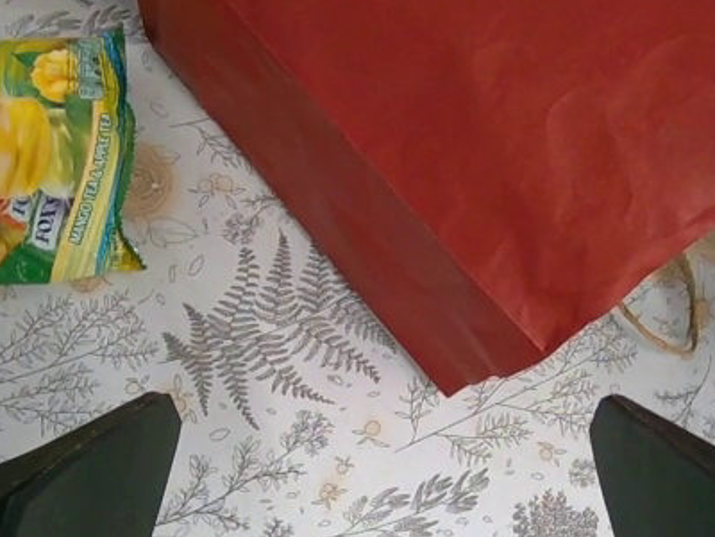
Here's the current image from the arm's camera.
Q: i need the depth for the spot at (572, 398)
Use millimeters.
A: Looks like 415 mm.
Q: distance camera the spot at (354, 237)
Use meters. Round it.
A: Estimated at 0.35 m.
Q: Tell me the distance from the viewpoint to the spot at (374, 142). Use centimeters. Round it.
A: Its depth is about 29 cm.
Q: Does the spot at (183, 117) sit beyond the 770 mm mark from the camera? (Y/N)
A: N
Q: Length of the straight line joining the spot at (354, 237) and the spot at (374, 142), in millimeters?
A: I'd say 73 mm.
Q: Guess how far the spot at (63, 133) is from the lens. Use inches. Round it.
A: Approximately 14 in.
